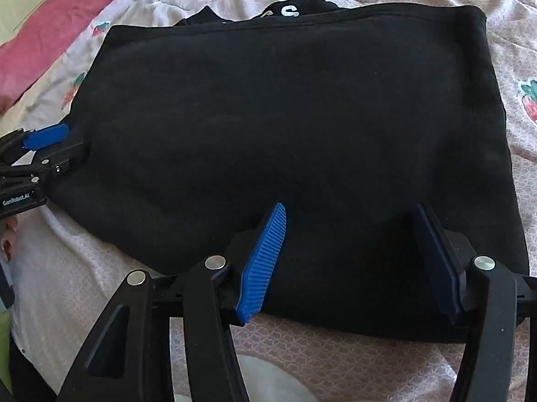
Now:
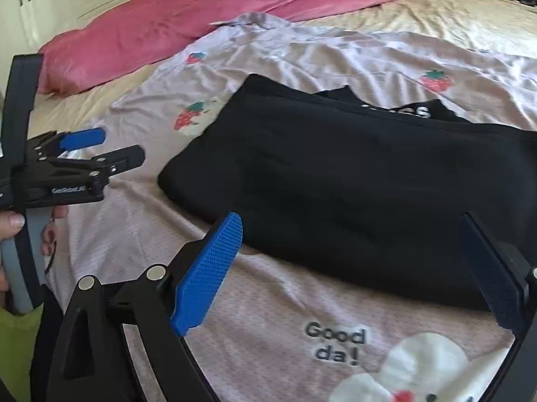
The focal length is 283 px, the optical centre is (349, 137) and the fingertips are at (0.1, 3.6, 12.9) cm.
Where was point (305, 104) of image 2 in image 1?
[155, 40]
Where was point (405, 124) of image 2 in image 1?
[259, 30]
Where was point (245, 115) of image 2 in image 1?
[101, 75]
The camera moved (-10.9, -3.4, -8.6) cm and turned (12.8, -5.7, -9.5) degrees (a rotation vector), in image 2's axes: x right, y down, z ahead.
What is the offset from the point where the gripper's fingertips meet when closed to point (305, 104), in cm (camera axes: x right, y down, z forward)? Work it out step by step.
In image 1: (155, 40)
Lens distortion: too large to triangulate
Estimated depth ≈ 35.4 cm
Right of the camera ≈ -5.5 cm
Down from the camera ≈ -4.3 cm
Offset = (right, down, depth) − fingertips = (-5.5, -4.3, 35.4) − (0.1, 3.6, 12.9) = (-5.6, -7.9, 22.5) cm
Is that point where the fingertips would close? no
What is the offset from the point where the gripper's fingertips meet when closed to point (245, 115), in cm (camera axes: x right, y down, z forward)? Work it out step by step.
In image 1: (101, 75)
Lens distortion: too large to triangulate
Estimated depth ≈ 33.7 cm
Right of the camera ≈ -13.1 cm
Down from the camera ≈ -2.8 cm
Offset = (right, down, depth) − fingertips = (-13.1, -2.8, 33.7) − (0.1, 3.6, 12.9) = (-13.2, -6.4, 20.8) cm
Is that point where the fingertips would close? no
